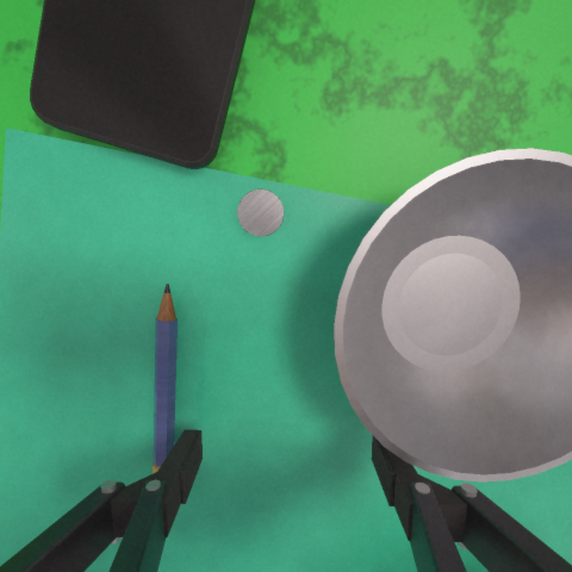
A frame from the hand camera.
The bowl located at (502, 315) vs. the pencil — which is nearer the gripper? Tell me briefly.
The pencil.
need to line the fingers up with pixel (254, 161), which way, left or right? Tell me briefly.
That's left.
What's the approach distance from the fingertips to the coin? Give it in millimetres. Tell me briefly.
It's 9 millimeters.
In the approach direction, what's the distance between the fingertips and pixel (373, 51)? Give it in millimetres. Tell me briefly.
12 millimeters ahead.
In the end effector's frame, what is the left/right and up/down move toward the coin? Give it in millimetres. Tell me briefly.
You'd go 11 millimeters to the left and 101 millimeters up.
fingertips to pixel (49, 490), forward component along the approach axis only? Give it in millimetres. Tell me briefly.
Roughly 9 millimeters.
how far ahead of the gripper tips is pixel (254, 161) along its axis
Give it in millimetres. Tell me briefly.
Roughly 11 millimeters ahead of the tips.
